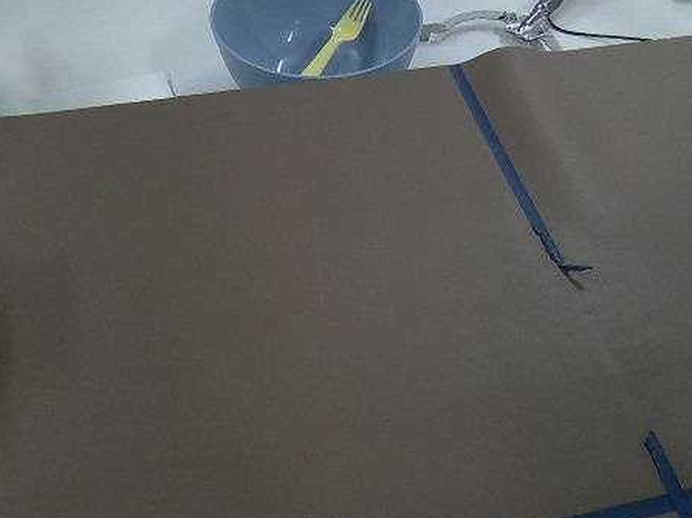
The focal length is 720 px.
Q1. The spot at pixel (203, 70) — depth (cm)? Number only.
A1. 77.4

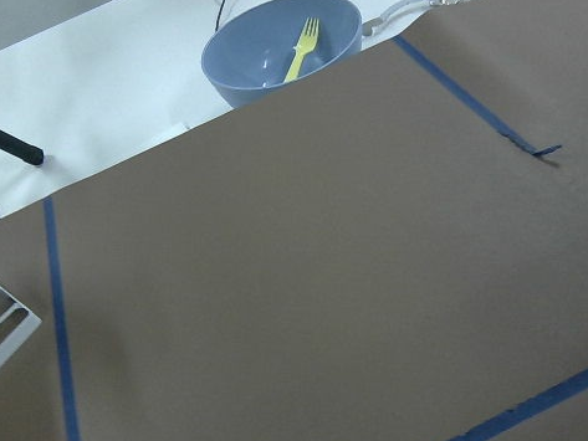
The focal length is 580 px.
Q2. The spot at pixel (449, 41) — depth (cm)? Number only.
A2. 57.2

